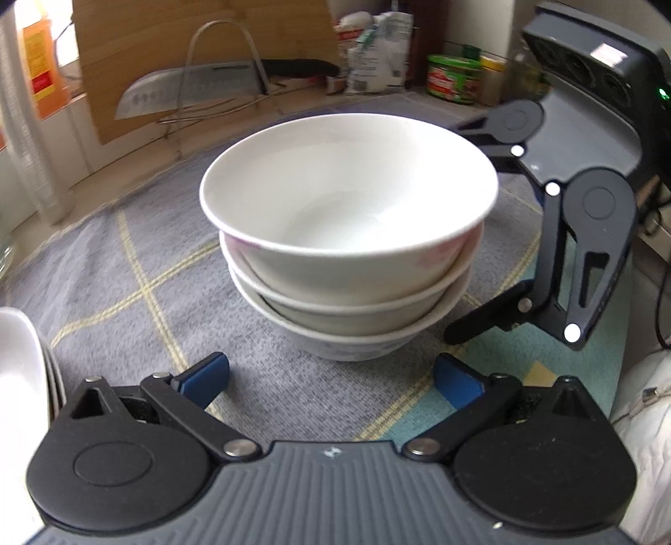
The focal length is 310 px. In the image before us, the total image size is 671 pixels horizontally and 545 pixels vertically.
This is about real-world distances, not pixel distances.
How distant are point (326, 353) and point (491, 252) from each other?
0.153 metres

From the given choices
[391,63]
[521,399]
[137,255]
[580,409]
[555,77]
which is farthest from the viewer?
[391,63]

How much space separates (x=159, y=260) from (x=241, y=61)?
26.8 cm

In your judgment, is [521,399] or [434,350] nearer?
[521,399]

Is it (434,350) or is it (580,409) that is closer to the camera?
(580,409)

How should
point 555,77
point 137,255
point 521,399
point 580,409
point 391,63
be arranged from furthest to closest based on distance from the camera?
point 391,63
point 137,255
point 555,77
point 521,399
point 580,409

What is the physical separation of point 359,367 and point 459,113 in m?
0.450

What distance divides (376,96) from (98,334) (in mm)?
497

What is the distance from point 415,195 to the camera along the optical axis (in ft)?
0.485

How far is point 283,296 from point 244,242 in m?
0.022

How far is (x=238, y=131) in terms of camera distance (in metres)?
0.350

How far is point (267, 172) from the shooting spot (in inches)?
5.60

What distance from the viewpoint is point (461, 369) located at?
114 mm

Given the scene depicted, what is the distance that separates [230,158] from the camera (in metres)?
0.123

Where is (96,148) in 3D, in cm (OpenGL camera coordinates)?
(-31.4, 17.6, -29.9)

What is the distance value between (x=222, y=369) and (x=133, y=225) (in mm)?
180

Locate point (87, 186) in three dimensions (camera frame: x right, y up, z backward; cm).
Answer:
(-31.0, 11.9, -29.3)

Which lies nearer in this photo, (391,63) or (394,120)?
(394,120)

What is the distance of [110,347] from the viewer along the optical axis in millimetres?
153

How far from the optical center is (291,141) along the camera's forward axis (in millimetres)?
146

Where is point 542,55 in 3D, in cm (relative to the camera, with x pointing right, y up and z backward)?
(11.4, 12.2, -10.6)

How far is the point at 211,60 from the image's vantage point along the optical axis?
0.277m

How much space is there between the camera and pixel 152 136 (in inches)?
13.96
